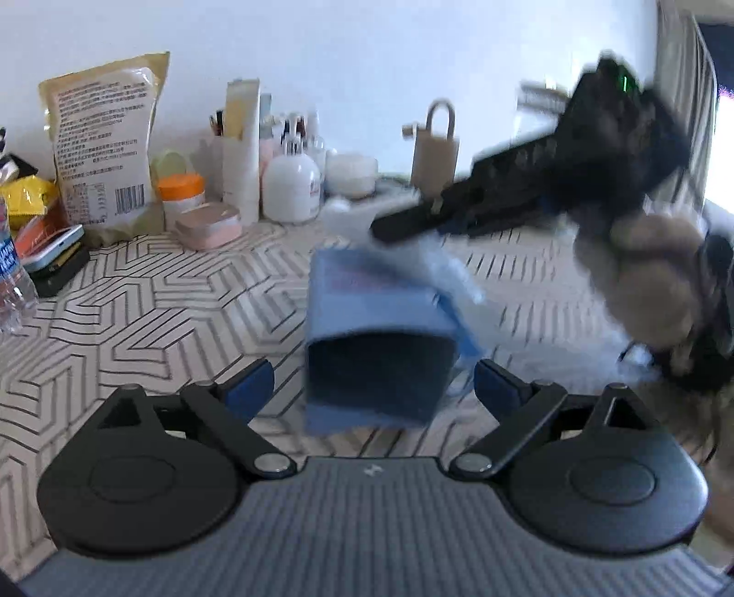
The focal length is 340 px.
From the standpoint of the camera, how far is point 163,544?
0.111 feet

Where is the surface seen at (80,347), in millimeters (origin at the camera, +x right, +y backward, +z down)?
(-228, -194, 46)

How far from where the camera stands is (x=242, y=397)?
0.107 m

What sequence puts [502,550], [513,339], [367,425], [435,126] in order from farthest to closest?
1. [435,126]
2. [513,339]
3. [367,425]
4. [502,550]

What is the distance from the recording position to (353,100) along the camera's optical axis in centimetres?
56.5

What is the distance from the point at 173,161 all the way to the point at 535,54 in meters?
0.970

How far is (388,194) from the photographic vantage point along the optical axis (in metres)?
0.507

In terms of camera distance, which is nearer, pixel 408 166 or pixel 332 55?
pixel 332 55

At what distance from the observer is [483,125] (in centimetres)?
76.4

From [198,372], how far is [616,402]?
0.223 metres

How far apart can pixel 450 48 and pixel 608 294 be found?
685 mm

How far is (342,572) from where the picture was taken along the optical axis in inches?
1.38

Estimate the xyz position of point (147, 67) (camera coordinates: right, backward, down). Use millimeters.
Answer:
(-260, -272, -256)

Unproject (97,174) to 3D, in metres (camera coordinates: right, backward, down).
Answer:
(-0.317, -0.286, -0.132)

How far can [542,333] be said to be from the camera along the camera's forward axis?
275 millimetres

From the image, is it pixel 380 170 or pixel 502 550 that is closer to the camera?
pixel 502 550

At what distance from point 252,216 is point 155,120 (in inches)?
9.34

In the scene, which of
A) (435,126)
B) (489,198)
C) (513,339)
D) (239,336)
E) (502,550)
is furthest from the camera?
(435,126)

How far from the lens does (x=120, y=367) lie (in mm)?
189

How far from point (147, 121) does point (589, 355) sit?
20.20 inches

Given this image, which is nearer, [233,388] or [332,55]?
[233,388]

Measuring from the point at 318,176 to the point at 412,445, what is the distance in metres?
0.352

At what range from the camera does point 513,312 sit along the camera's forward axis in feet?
0.982
